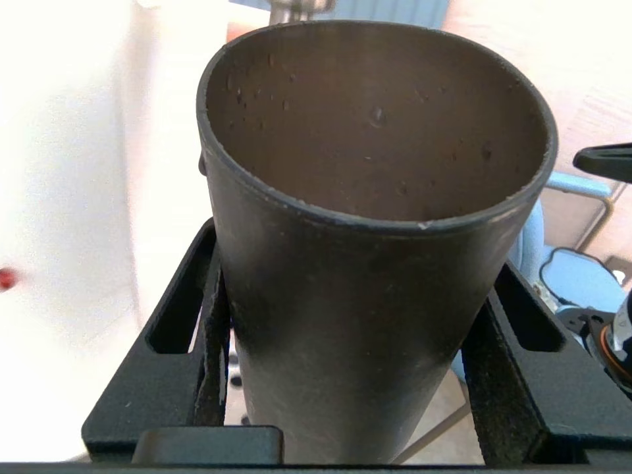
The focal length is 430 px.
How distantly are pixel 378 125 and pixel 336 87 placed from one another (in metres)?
0.02

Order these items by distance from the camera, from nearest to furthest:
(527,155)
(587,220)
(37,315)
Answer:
(527,155) → (37,315) → (587,220)

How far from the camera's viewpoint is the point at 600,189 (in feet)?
3.95

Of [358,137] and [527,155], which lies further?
[358,137]

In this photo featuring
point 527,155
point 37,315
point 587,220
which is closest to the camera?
point 527,155

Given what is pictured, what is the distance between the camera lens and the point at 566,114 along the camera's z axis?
1.21m

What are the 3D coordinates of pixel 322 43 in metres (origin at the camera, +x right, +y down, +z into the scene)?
(0.002, -0.066, 0.149)

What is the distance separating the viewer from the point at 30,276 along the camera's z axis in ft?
0.49

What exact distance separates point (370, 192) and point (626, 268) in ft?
4.86

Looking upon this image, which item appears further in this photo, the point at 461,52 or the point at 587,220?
the point at 587,220

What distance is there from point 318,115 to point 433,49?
46 millimetres

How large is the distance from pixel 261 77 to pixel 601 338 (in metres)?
0.45

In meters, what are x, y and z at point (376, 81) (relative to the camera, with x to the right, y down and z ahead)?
(0.022, -0.057, 0.158)

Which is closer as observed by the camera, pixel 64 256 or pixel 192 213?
pixel 64 256

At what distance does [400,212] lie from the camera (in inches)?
6.95

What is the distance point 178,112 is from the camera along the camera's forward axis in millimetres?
178

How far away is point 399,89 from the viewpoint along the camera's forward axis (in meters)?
0.16

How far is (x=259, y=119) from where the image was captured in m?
0.15

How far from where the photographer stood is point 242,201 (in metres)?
0.09

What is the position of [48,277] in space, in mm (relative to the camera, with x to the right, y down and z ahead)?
(-100, 15, 154)

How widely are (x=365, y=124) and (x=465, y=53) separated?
0.04 metres

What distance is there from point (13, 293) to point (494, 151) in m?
0.17

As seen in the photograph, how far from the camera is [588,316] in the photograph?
1.536ft
